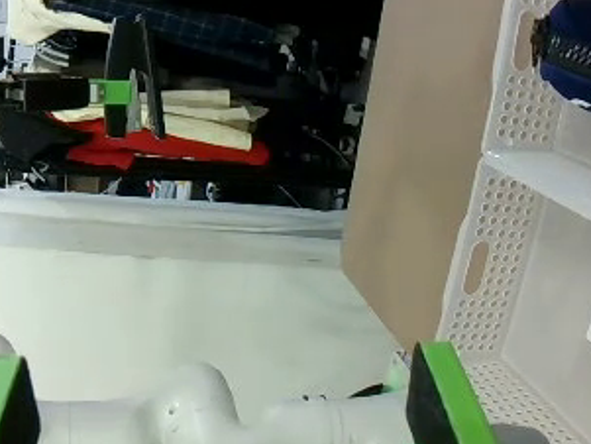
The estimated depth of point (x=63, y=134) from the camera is 0.62 m.
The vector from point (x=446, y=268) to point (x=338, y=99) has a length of 2.65 m.
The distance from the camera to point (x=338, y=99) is 3.38 m.
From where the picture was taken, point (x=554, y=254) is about 0.62 m away.
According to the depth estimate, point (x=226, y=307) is 2.11 m from the camera.
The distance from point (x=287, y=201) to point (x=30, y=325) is 1.27 m.
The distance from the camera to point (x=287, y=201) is 2.92 m.
